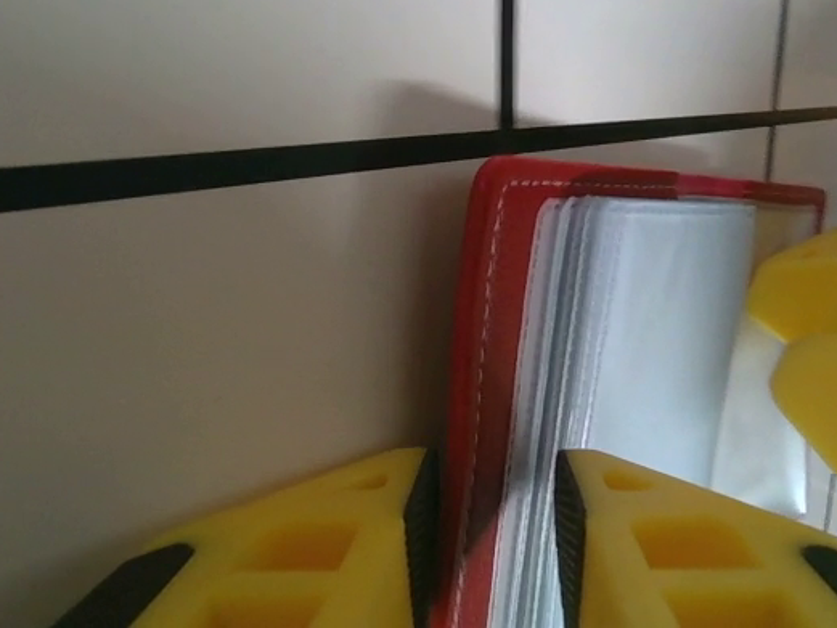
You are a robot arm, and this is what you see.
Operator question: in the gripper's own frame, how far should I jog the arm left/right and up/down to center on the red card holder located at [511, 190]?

It's 0.1 cm right and 4.3 cm up in the gripper's frame.

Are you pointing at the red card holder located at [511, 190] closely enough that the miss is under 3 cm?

no

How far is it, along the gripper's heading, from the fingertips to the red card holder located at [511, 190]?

The red card holder located at [511, 190]: 0.7 cm.

